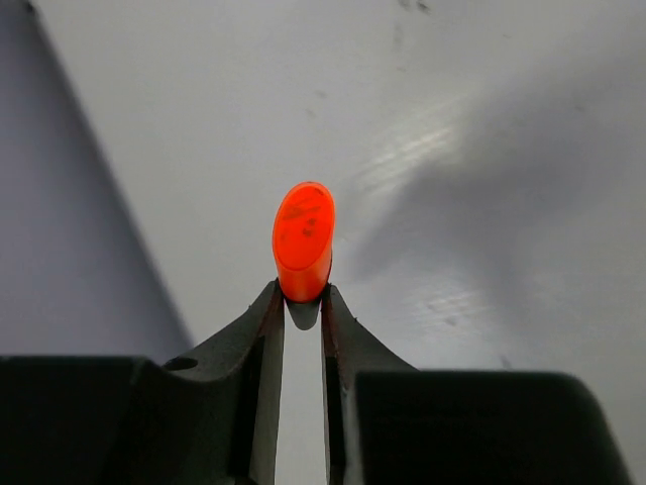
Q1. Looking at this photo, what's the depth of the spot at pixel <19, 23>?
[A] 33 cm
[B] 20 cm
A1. [A]

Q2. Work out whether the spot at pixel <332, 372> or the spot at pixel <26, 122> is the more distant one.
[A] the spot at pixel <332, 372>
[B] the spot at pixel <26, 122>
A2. [B]

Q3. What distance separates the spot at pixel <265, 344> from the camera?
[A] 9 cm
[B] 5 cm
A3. [A]

